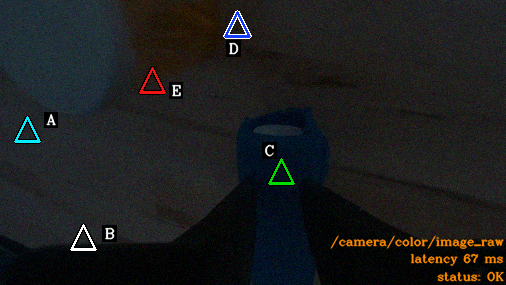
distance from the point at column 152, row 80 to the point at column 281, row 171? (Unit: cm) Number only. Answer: 5.7
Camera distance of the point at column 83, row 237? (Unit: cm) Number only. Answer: 26.0
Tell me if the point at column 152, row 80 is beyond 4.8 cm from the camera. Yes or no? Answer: Yes.
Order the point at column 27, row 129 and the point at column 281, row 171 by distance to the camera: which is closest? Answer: point at column 281, row 171
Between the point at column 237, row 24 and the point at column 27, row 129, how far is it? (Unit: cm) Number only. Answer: 20.5
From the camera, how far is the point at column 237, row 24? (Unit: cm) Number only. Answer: 11.6
